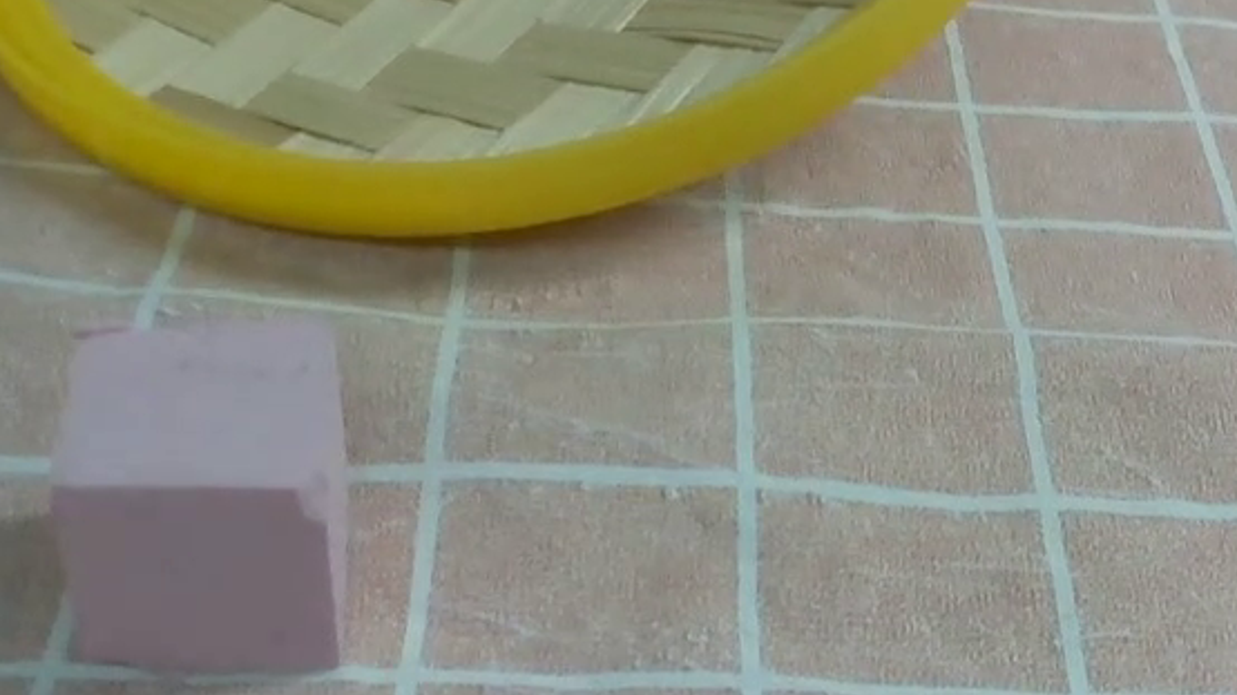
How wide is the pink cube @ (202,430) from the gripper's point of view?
approx. 1.4 inches
